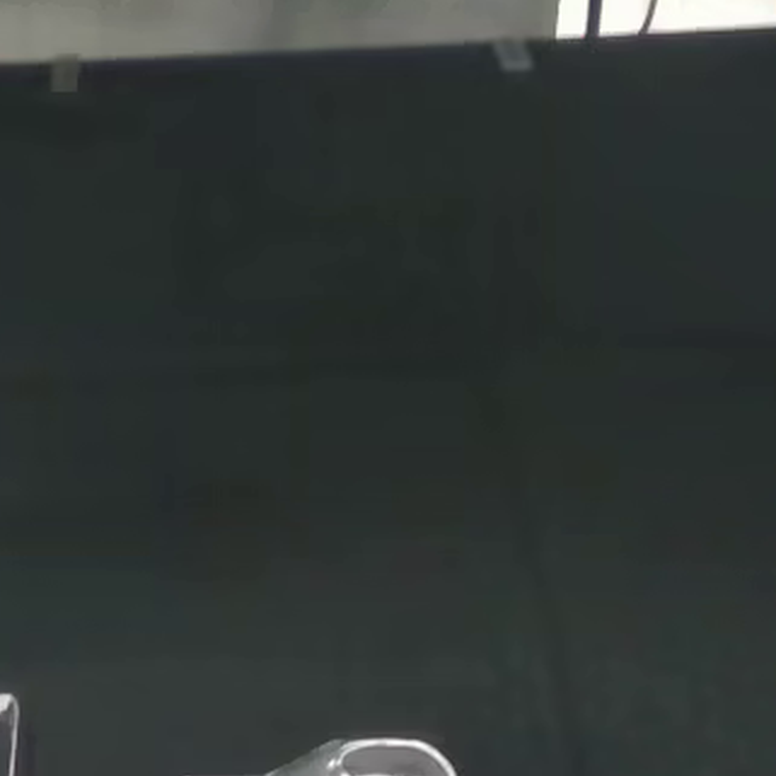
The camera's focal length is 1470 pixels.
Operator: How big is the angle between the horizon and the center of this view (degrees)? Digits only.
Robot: 40
